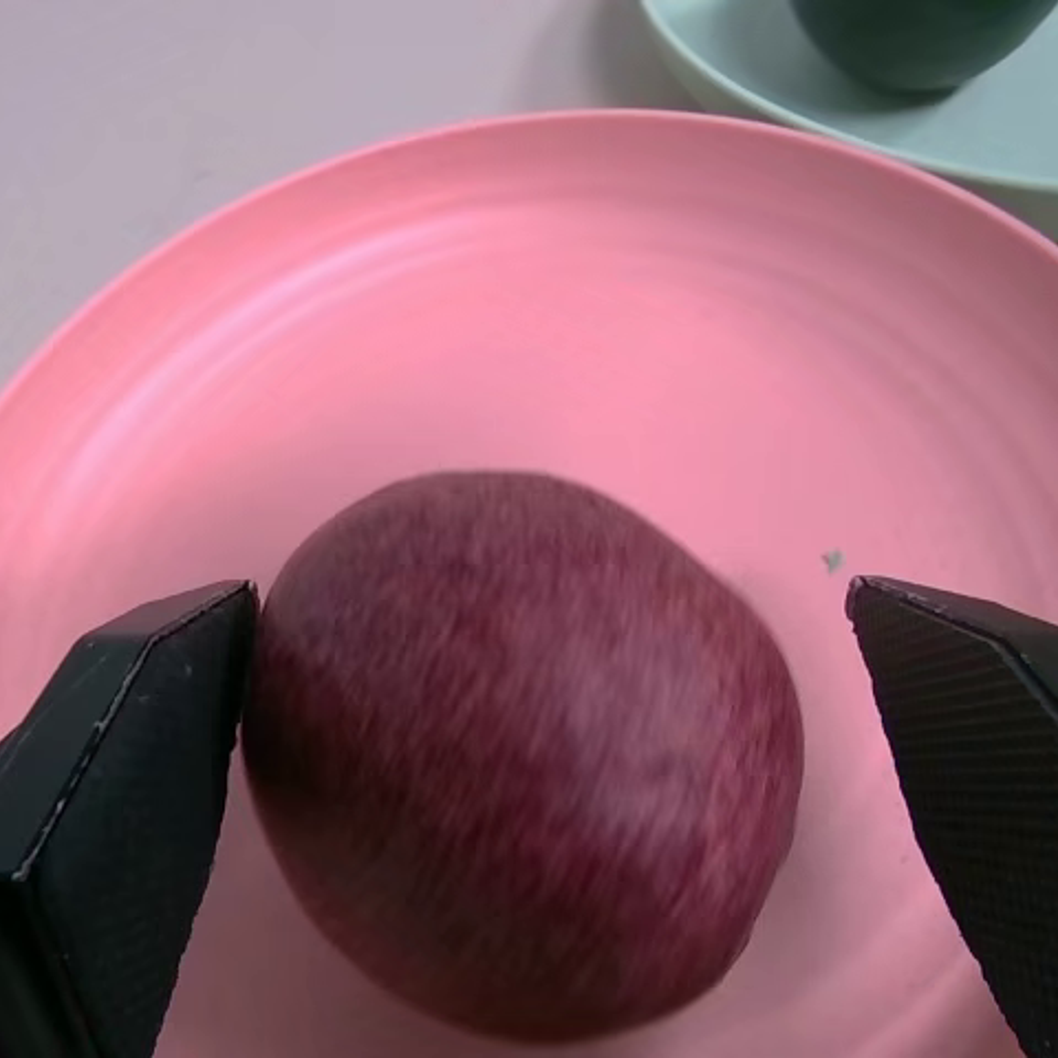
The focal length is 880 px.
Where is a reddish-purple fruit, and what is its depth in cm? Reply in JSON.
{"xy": [523, 737], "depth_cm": 7.4}
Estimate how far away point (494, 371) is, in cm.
16.5
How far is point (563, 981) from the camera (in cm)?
7.4
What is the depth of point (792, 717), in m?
0.085
